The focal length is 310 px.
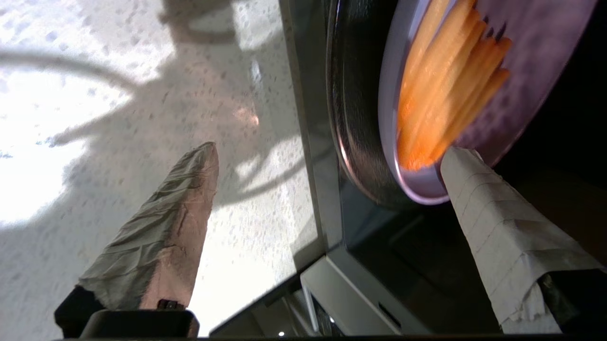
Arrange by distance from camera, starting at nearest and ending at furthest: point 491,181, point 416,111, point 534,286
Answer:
point 534,286 → point 491,181 → point 416,111

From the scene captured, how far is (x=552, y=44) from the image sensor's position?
0.219 metres

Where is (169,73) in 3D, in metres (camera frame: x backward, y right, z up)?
(-0.170, -0.075, 0.056)

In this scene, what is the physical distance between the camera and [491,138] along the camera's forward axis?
0.242 meters

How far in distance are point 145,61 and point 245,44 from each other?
5.7 cm

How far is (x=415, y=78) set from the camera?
0.564 feet

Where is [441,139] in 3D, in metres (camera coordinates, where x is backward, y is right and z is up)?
(-0.206, 0.092, 0.024)

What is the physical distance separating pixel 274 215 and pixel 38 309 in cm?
16.9

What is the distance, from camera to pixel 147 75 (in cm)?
16.4

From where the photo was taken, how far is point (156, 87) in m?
0.169

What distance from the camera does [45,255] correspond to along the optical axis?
7.05 inches

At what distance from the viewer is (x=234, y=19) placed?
17.5cm

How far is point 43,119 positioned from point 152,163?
0.056 metres

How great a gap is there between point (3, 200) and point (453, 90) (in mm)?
256

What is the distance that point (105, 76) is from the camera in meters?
0.154

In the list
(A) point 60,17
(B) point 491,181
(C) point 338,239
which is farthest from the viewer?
(C) point 338,239

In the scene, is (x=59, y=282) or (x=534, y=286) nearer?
(x=534, y=286)

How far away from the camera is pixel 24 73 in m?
0.136

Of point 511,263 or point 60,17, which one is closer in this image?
point 511,263

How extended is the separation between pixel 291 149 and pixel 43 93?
152 mm

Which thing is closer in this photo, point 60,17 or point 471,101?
point 60,17

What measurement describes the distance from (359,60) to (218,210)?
0.152 meters

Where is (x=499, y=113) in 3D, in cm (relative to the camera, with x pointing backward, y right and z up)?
(-23.8, 15.1, 4.7)
